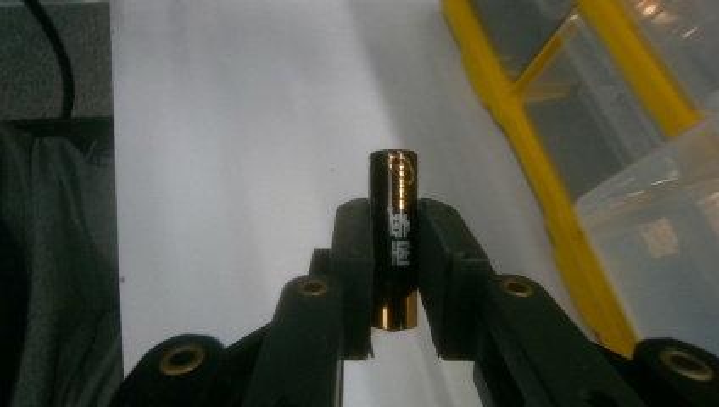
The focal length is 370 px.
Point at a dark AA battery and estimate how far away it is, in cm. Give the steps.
Location: (392, 163)
Opposite edges: (392, 149), (397, 329)
Size in pixels = √((397 − 392)² + (329 − 149)²) = 180 px
Actual size ≈ 4.9 cm
Distance = focal length × actual size ÷ size in pixels = 370 × 4.9 ÷ 180 = 10.1 cm
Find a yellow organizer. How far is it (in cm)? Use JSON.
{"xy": [507, 89], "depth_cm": 29.8}
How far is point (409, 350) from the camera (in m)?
0.227
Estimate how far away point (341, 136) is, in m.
0.282
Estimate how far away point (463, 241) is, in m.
0.081
